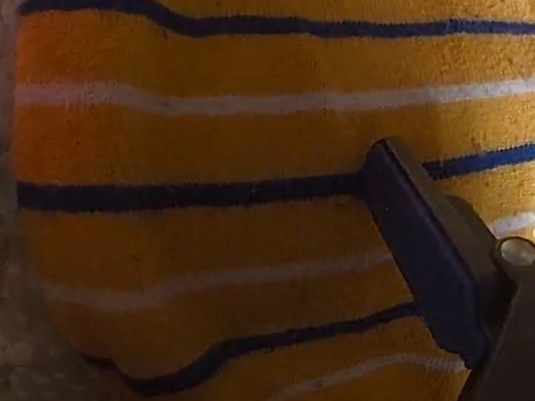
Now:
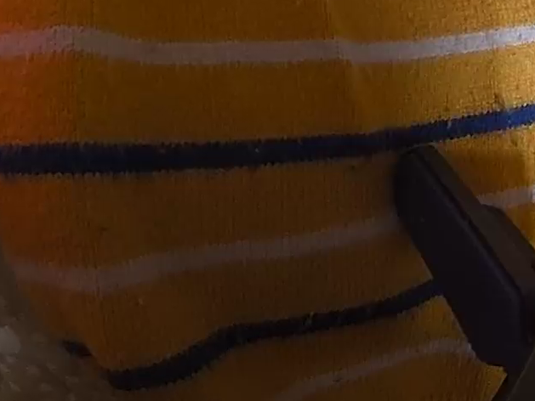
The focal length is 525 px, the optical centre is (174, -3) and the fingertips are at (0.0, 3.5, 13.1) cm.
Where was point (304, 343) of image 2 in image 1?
[287, 353]
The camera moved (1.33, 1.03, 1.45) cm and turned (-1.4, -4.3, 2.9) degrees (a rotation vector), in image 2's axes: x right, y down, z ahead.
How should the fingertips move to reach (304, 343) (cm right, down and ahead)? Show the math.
In image 1: (287, 353)
Lens distortion: too large to triangulate
Depth by eye ≈ 8.5 cm
Right of the camera ≈ 2.6 cm
Down from the camera ≈ 6.9 cm
From the fingertips = (right, down, depth) - fingertips = (2.6, 6.9, 8.5) - (0.0, 3.5, 13.1) = (2.6, 3.4, -4.6) cm
Between the fingers? no
